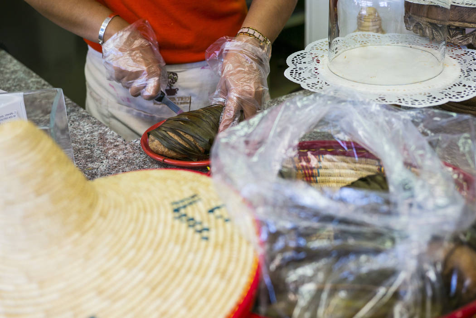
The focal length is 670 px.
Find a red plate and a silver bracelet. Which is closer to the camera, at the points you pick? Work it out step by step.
Red plate: at (165, 158), depth ≈ 116.0 cm
Silver bracelet: at (104, 26), depth ≈ 137.8 cm
Depths: 116.0 < 137.8
Closer: red plate
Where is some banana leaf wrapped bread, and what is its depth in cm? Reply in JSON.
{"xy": [187, 134], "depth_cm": 118.7}
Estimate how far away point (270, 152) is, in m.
0.879
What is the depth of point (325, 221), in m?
0.796
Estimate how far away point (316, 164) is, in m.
0.973
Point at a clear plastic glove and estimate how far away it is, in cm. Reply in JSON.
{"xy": [239, 76], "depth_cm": 129.2}
